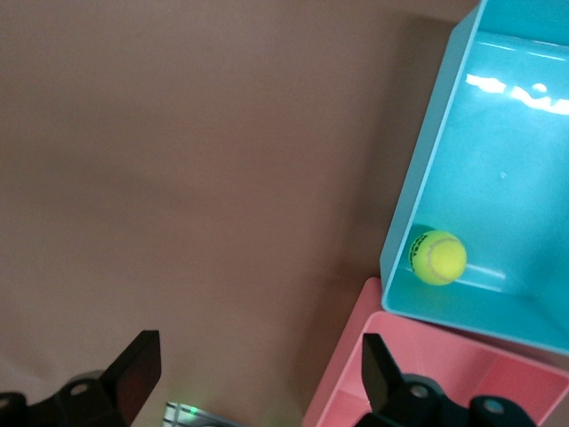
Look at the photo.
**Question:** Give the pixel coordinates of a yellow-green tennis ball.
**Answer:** (437, 258)

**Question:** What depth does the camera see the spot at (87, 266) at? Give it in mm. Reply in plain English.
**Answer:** About 514 millimeters from the camera.

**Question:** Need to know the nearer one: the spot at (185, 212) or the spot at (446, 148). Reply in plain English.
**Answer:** The spot at (446, 148), it seems.

